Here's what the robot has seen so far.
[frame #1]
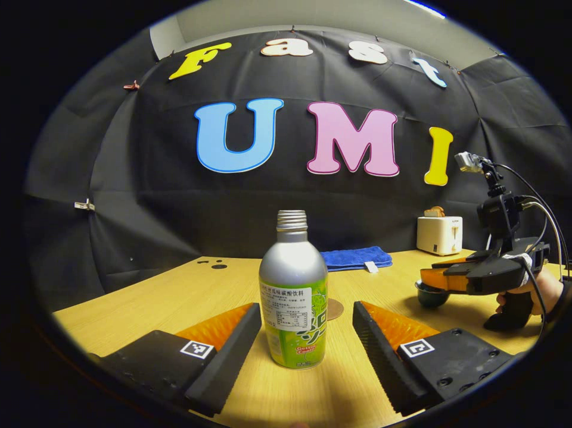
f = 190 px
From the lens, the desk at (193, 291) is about 0.379 m away.
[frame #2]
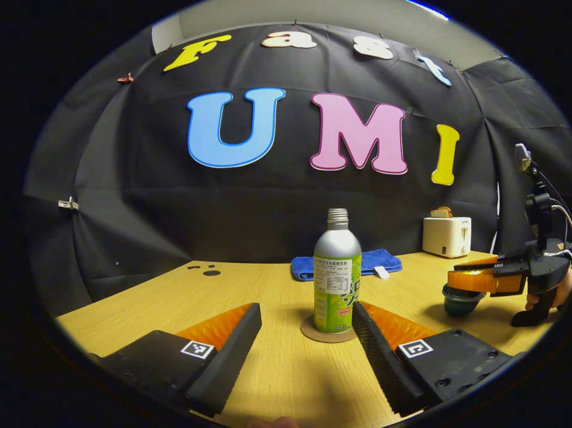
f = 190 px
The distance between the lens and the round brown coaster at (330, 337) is 0.196 m.
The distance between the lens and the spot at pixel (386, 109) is 0.485 m.
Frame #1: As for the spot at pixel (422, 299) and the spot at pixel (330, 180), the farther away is the spot at pixel (330, 180).
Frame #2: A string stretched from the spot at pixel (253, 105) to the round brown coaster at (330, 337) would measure 0.640 m.
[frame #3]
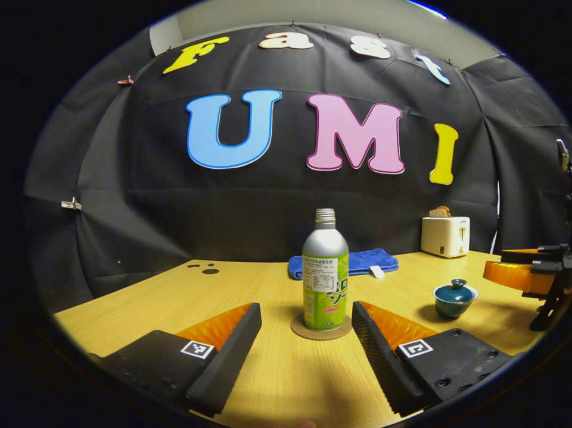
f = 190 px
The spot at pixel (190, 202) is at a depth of 0.554 m.
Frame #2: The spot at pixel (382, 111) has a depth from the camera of 0.486 m.
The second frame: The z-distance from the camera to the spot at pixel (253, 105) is 0.481 m.
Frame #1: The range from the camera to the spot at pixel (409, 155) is 0.572 m.
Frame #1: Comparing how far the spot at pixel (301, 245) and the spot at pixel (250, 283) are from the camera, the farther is the spot at pixel (250, 283).
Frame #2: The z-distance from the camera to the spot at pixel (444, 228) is 0.507 m.
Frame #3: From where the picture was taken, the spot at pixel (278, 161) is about 0.529 m away.
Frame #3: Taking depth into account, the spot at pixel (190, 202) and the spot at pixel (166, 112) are 0.383 m apart.
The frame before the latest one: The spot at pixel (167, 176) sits 0.514 m from the camera.
